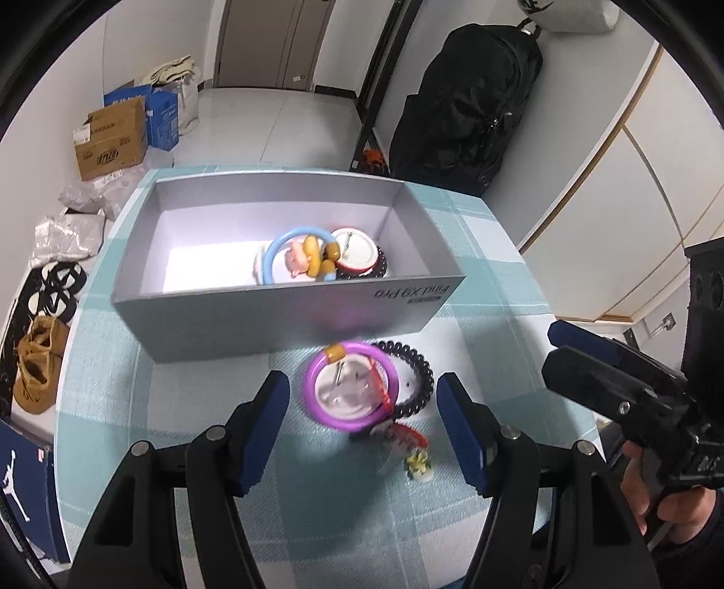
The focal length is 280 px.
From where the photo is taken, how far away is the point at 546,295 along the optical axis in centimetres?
61.6

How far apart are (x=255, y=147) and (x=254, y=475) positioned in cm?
134.0

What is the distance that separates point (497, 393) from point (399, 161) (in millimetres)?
526

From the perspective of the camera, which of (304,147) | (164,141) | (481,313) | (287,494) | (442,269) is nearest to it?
(287,494)

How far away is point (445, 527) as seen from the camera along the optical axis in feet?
0.39

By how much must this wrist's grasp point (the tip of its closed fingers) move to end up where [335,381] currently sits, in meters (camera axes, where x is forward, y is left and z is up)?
(0.019, 0.014, -0.005)

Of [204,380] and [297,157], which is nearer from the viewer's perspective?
[204,380]

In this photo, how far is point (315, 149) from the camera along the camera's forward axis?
1.16 metres

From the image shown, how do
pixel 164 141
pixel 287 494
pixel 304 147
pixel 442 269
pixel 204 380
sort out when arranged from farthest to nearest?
pixel 304 147 → pixel 164 141 → pixel 442 269 → pixel 204 380 → pixel 287 494

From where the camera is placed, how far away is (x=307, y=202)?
18.6cm

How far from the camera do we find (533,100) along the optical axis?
0.34 metres

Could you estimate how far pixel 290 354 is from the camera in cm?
16.0

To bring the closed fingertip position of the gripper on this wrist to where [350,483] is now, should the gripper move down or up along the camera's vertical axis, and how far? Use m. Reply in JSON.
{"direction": "down", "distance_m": 0.057}

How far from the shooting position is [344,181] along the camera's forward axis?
180 mm

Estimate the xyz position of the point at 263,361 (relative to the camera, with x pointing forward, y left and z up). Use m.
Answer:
(0.153, 0.057, -0.030)

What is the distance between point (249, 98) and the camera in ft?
4.74

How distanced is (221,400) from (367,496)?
0.308 feet

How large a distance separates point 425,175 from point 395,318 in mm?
432

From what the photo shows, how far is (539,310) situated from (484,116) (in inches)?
13.36

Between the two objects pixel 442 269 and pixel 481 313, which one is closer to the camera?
pixel 442 269

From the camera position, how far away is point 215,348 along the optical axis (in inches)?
5.30

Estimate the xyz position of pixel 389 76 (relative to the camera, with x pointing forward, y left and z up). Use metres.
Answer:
(0.694, -0.097, 0.781)

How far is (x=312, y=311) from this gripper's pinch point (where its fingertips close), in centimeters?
4.1

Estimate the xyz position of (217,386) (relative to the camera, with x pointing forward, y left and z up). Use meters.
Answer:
(0.136, 0.079, -0.043)

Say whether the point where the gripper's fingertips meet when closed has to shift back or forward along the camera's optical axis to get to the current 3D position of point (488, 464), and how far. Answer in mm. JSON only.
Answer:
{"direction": "back", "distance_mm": 66}

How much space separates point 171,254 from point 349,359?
0.15 m

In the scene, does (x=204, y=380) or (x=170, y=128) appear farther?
(x=170, y=128)
